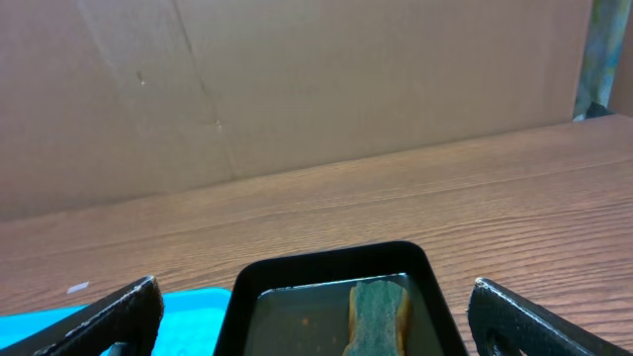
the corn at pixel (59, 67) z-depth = Not visible
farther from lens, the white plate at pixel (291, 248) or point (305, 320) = No white plate in this image
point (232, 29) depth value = 53 centimetres
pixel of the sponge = (376, 311)
